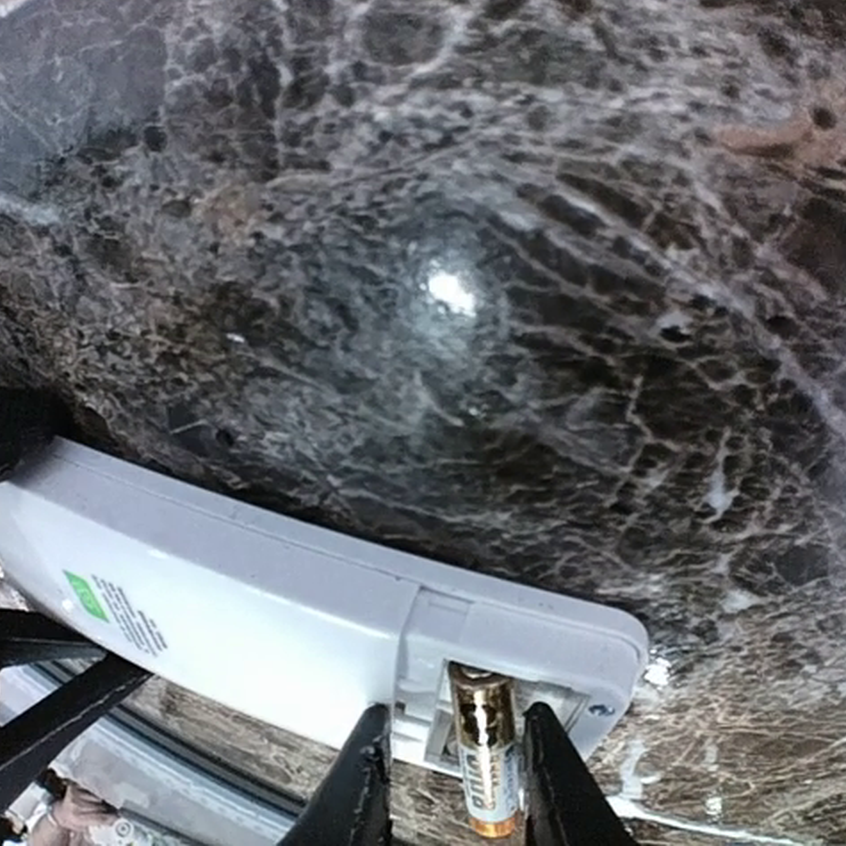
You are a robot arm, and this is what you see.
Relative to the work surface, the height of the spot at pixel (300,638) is 0.016 m.
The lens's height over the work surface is 0.058 m.
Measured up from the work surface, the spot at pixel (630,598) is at 0.000 m.
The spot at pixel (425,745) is 0.015 m above the work surface.
